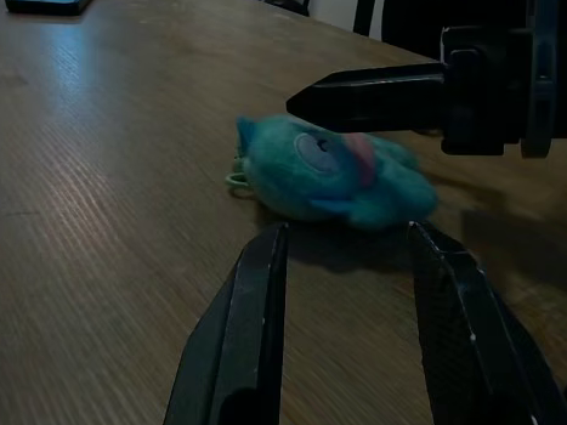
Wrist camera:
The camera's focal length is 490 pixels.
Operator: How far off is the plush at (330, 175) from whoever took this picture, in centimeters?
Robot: Approximately 22.7 centimeters.
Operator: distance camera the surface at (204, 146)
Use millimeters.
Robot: It's about 320 millimeters away.
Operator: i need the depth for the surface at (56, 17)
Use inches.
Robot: Around 23.0 inches.
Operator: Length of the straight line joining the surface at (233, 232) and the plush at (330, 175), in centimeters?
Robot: The distance is about 5.7 centimeters.
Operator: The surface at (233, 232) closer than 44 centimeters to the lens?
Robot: Yes.
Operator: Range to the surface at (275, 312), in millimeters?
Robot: I'd say 79 millimeters.
